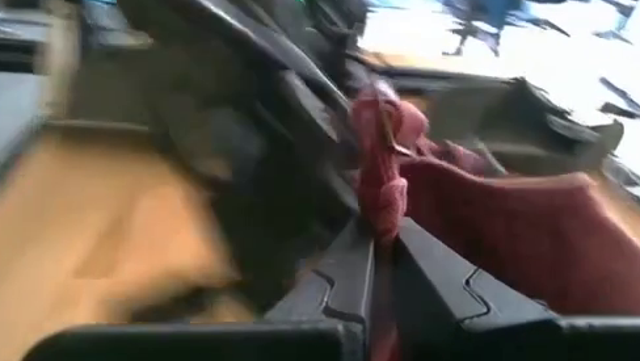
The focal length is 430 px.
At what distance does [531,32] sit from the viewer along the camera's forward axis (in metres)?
3.190

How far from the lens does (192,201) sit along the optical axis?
1.474 ft

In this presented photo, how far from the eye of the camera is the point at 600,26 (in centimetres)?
311.9

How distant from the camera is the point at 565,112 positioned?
536 mm

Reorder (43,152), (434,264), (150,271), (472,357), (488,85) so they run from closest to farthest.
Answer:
(472,357) → (434,264) → (150,271) → (43,152) → (488,85)

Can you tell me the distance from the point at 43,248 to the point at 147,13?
0.329 metres

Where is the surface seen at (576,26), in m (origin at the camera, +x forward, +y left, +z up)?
(3.150, -2.012, 1.203)

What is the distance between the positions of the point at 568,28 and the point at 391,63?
10.444ft

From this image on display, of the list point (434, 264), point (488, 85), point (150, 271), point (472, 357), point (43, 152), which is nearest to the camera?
point (472, 357)

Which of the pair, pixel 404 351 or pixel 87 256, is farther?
pixel 87 256

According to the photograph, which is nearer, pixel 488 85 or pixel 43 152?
pixel 43 152

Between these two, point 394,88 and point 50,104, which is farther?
point 394,88

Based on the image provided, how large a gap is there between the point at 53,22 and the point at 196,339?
0.709 m

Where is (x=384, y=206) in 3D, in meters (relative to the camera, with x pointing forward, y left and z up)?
(0.096, -0.015, -0.006)

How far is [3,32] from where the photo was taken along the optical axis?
68.4cm

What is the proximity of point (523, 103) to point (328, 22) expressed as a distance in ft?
0.980

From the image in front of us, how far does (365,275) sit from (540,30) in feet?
12.387

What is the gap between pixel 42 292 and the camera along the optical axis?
0.352 meters

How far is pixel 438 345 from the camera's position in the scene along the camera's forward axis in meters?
0.068

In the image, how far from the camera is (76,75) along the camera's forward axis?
56.6cm

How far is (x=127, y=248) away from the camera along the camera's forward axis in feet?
1.294

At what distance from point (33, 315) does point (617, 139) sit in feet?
2.065

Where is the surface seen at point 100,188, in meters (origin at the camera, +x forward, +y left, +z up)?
(0.453, 0.226, -0.008)
